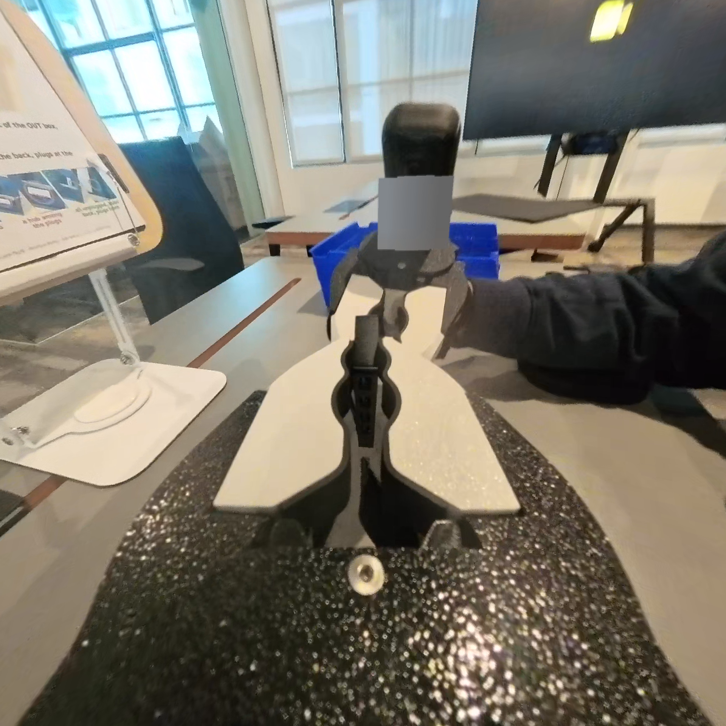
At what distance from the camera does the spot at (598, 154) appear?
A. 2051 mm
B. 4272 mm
A
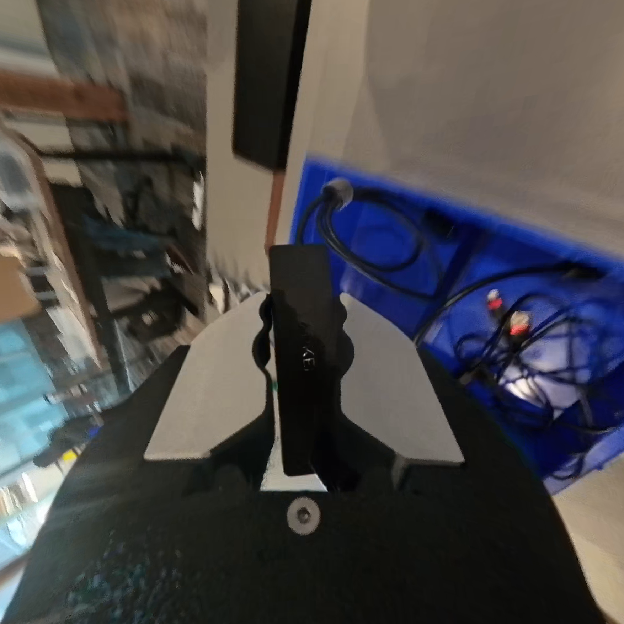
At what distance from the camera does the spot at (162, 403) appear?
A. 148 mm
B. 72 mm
B
